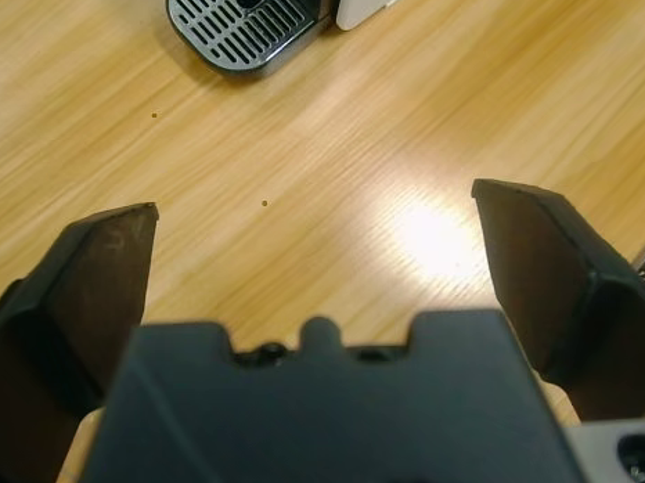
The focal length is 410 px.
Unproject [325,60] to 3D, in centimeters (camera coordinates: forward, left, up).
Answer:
(29.9, -0.3, 13.3)

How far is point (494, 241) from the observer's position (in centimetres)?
11.3

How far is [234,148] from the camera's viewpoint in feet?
0.935

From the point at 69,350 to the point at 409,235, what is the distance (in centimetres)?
24.3

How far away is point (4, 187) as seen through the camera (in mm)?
265

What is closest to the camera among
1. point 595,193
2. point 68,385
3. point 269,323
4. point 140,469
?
point 140,469

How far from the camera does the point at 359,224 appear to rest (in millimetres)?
290

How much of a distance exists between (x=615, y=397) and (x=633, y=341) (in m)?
0.012

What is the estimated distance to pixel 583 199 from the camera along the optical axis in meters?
0.311

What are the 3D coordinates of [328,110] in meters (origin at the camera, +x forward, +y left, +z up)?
(0.296, -0.005, 0.095)

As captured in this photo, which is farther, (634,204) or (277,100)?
(634,204)

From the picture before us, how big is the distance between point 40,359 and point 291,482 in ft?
0.194

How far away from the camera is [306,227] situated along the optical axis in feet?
0.938

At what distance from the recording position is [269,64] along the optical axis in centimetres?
27.1

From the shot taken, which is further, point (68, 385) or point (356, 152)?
point (356, 152)

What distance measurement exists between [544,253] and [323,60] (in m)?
0.253

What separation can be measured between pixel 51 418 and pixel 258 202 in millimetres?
214

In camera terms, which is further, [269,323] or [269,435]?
[269,323]

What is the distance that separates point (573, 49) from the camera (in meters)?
0.322

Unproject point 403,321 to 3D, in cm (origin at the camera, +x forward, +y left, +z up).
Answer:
(28.7, -5.6, -5.6)

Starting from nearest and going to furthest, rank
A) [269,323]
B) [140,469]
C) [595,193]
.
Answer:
[140,469] < [269,323] < [595,193]

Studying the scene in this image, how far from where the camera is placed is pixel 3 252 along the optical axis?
0.857 feet

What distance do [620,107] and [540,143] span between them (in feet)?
0.251
